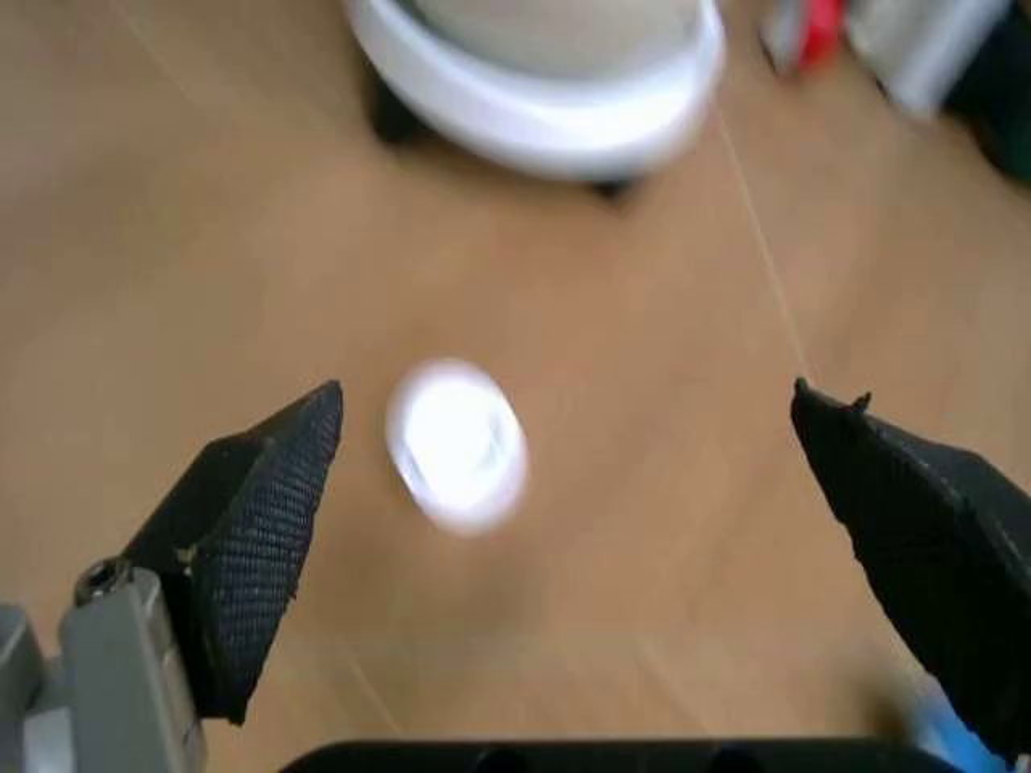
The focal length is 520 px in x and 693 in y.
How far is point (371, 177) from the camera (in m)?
0.484
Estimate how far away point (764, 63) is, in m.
0.701
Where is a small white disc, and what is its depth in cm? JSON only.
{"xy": [456, 443], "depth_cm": 38.2}
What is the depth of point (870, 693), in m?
0.372
